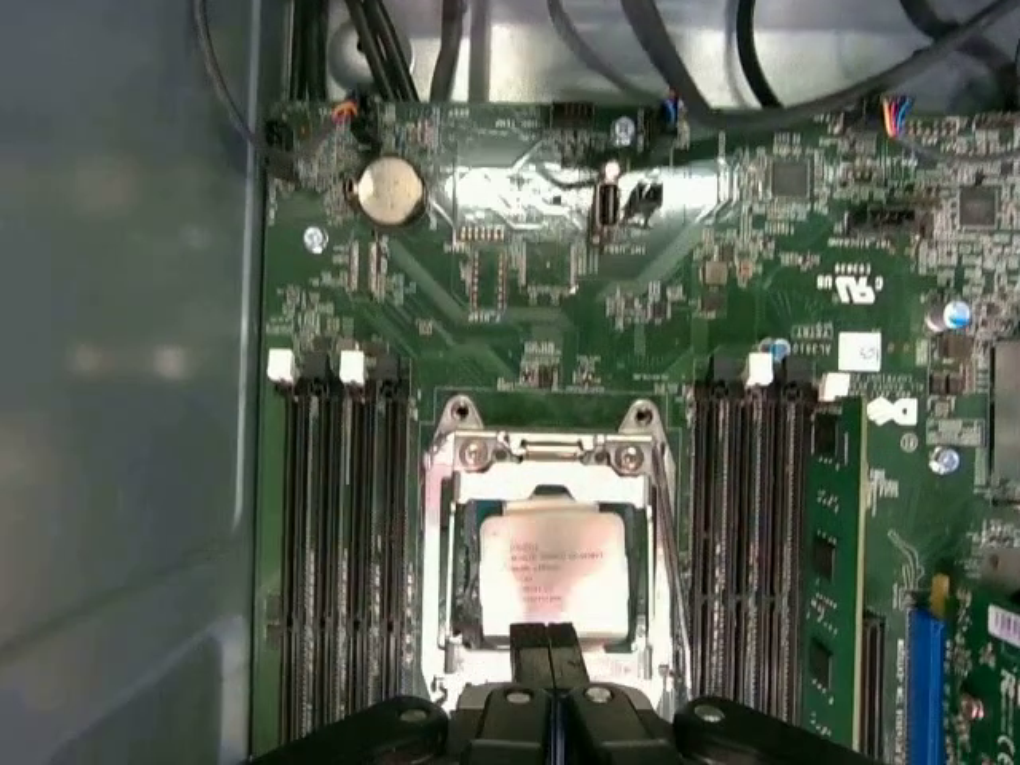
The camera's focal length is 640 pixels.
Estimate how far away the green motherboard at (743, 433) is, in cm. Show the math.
Physical size ≈ 22.6 cm
Edges: (261, 426), (1010, 437)
Size in the image = √((1010 - 261)² + (437 - 426)²) = 749 px
Depth = focal length · physical size / size in the image = 640 · 22.6 / 749 = 19.3 cm
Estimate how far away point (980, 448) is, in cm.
19.2
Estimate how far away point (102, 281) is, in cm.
12.4
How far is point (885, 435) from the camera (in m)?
0.19
